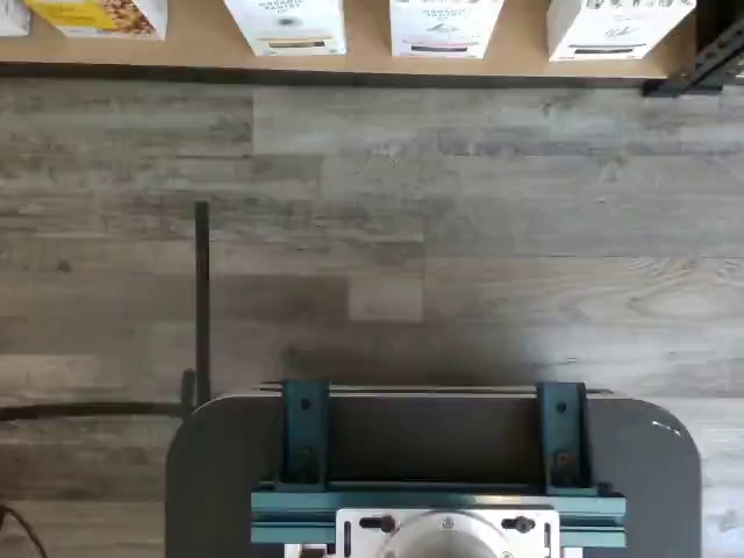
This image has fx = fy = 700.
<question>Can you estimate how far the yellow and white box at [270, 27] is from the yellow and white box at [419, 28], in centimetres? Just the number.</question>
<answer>17.4</answer>
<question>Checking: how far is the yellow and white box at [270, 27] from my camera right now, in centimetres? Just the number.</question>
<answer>82.6</answer>
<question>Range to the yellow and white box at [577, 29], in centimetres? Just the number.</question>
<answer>80.1</answer>
